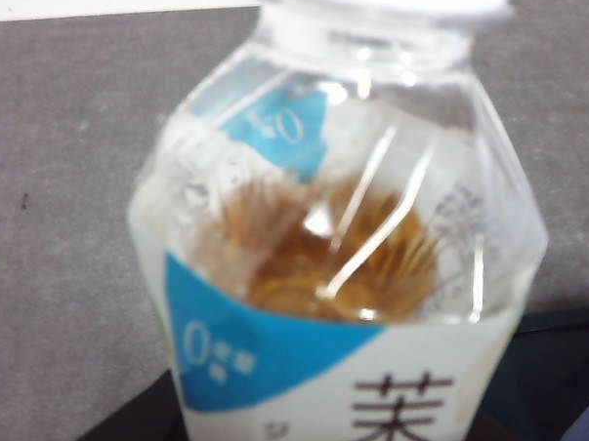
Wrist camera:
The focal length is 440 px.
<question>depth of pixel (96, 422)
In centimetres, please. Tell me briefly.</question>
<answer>It's about 22.3 centimeters away.</answer>
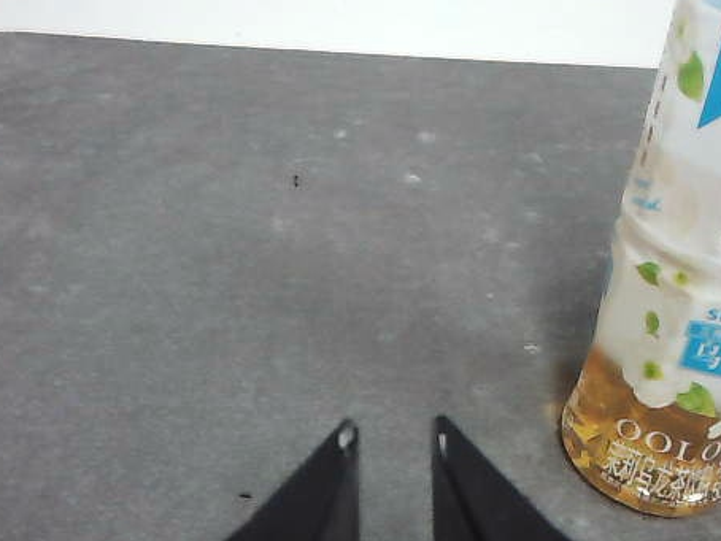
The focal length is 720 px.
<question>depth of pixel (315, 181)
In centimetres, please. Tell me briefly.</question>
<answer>It's about 47.1 centimeters away.</answer>
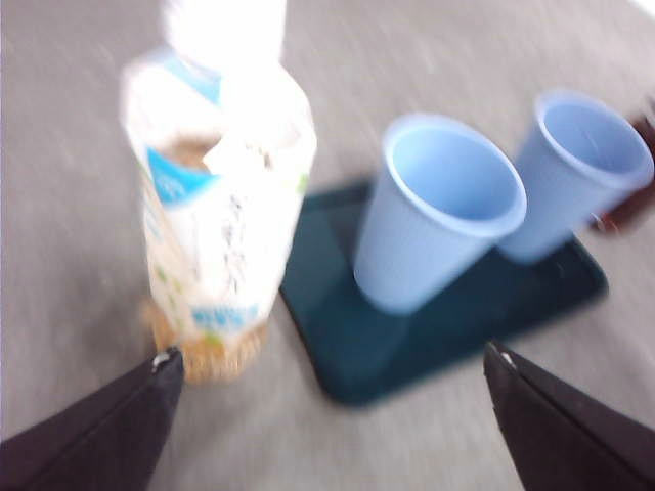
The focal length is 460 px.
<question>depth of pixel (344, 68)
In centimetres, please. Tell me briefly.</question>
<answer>It's about 50.3 centimeters away.</answer>
